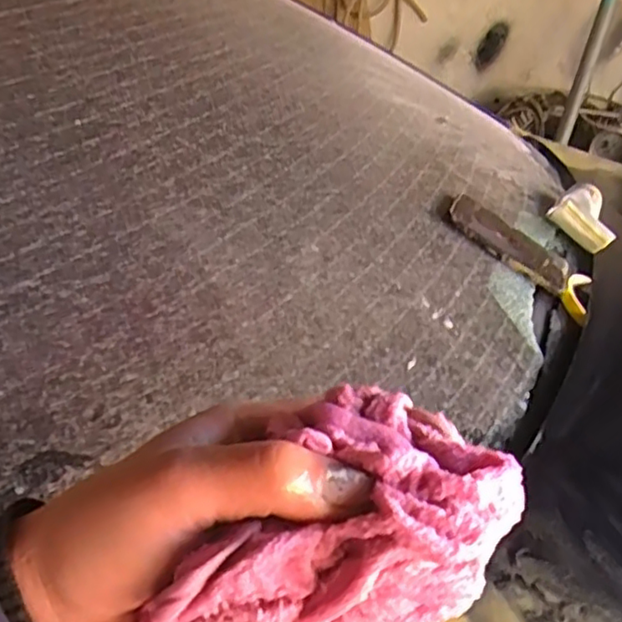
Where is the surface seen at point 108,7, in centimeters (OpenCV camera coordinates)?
(-24.6, -36.9, 77.8)

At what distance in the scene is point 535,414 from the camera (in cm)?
58.1

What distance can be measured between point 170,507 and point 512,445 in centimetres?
41.1

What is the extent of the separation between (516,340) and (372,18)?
6.351 ft

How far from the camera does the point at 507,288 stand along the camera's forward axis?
27.25 inches

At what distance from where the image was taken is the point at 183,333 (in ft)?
1.665

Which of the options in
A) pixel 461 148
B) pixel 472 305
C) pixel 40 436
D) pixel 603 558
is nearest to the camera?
pixel 40 436

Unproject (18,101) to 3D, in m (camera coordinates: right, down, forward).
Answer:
(-0.281, -0.201, 0.615)

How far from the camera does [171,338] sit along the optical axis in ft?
1.647

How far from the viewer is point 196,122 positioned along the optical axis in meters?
0.674

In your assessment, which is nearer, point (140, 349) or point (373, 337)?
point (140, 349)

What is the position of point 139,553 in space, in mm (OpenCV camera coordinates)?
(-58, 82, 217)

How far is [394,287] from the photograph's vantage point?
0.622 meters

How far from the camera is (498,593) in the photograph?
44.2 centimetres

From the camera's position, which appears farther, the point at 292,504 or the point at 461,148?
the point at 461,148

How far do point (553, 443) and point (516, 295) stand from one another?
0.638 ft

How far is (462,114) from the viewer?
102.0cm

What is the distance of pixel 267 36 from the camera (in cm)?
90.7

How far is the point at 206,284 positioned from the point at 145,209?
3.82 inches

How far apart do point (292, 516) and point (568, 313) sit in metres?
0.591

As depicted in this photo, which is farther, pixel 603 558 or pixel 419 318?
pixel 419 318

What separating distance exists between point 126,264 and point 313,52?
560 mm

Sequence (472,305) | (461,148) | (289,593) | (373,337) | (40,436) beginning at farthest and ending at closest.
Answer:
(461,148)
(472,305)
(373,337)
(40,436)
(289,593)
